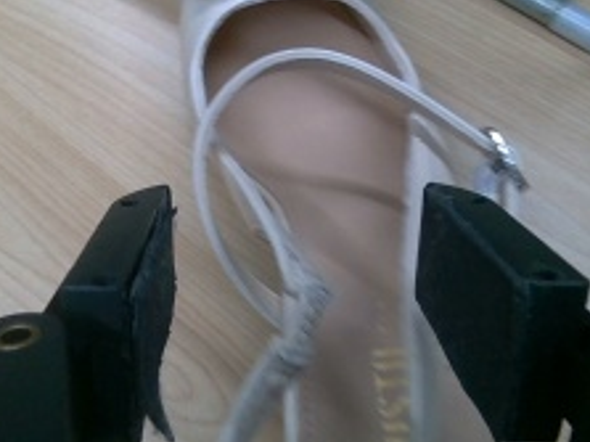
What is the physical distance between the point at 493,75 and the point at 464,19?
2.6cm

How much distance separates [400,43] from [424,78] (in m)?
0.017

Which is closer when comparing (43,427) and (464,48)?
(43,427)

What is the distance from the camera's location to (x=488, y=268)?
0.081 m

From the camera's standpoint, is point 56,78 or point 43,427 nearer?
point 43,427

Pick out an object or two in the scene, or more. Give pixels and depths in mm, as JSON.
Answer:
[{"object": "sandal", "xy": [287, 96], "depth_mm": 206}]

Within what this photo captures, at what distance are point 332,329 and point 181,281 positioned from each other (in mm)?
54

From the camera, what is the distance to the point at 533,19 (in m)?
0.230

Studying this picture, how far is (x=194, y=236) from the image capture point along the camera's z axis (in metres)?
0.202

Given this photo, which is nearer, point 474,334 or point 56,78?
point 474,334

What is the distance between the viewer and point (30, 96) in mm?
213

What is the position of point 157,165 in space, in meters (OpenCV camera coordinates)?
(-0.051, -0.021, 0.208)

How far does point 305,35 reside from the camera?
21.1 centimetres

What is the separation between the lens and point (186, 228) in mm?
203

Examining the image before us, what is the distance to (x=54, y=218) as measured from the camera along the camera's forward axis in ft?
0.662

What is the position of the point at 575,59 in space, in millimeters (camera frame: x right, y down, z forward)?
(108, -63, 227)

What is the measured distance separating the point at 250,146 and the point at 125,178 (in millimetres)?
47

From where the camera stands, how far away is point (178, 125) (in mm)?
213
